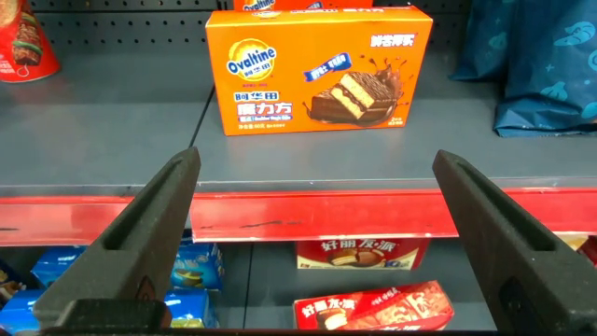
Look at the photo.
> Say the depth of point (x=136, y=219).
3.4in
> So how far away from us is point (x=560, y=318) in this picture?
2.5in
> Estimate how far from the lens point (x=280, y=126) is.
12.8in
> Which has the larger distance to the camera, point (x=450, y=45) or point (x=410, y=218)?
point (x=450, y=45)
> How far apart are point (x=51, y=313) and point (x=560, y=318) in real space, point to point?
4.1in
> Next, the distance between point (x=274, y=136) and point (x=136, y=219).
9.5in
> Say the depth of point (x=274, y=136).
12.6in
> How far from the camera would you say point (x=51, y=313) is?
2.3in
